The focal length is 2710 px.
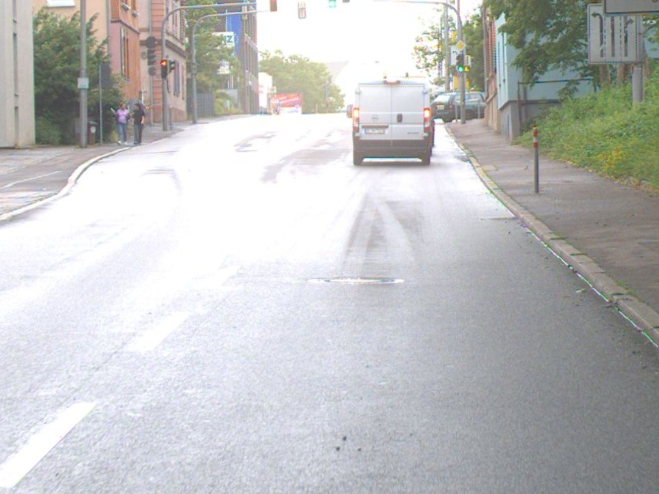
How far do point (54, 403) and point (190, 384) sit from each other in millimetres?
1309

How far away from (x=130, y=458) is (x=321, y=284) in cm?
1092

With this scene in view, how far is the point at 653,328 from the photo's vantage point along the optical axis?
18.7 meters

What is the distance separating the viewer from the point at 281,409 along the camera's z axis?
44.8ft

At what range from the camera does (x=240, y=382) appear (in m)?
15.2

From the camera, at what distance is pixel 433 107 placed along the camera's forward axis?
6977 cm

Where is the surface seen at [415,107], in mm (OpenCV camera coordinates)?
(2223, -3584, 69788)

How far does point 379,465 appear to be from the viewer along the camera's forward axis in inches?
458

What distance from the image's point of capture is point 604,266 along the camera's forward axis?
2468 cm

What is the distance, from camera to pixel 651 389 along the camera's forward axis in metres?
14.7

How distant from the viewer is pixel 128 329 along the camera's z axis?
18351 millimetres

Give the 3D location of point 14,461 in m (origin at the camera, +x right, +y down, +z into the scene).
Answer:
(-1.34, 0.91, 11.67)

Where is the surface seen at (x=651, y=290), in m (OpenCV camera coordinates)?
(2.52, 0.34, 21.18)

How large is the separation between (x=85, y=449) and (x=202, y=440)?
27.1 inches

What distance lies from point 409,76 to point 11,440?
57650 millimetres

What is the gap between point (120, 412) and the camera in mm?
13644

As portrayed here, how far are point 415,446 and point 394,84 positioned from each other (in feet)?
189
